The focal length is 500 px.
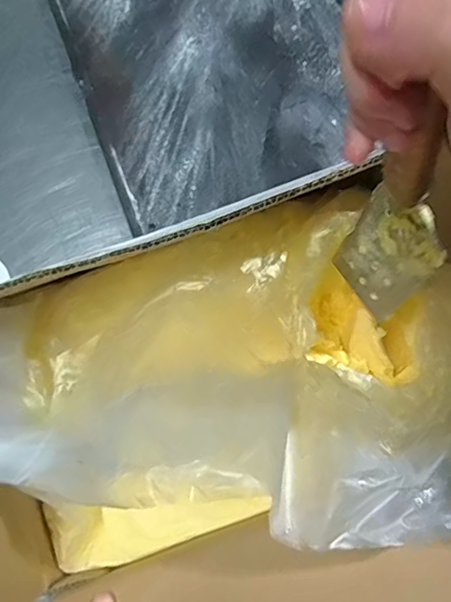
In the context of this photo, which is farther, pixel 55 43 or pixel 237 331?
pixel 55 43

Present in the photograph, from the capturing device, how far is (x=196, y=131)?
62.6cm

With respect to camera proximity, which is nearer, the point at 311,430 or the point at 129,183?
the point at 311,430

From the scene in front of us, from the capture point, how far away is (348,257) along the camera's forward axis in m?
0.412

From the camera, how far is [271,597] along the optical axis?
1.173 feet

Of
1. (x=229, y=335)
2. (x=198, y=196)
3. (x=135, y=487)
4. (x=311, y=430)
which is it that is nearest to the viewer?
(x=135, y=487)

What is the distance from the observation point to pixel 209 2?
660 millimetres

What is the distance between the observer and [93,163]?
2.063 ft

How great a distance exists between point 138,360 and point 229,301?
8.0 cm

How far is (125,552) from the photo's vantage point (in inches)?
16.39

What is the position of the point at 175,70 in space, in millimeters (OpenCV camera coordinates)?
(-61, -293, 648)

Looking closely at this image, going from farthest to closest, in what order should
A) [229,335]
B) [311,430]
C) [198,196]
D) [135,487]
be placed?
1. [198,196]
2. [229,335]
3. [311,430]
4. [135,487]

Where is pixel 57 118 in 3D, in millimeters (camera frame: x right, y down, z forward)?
(-206, -227, 646)

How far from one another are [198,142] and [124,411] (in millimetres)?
418

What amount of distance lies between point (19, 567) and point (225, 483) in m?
0.213

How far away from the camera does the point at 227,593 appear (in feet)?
1.187

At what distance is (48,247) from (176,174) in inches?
6.94

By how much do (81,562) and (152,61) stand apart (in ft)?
1.887

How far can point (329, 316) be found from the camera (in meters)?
0.500

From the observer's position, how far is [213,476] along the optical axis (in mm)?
247

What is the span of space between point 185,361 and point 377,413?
13.0 cm

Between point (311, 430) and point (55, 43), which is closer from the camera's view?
point (311, 430)

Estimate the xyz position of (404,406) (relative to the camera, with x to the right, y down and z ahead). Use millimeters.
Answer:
(141, 83, 376)
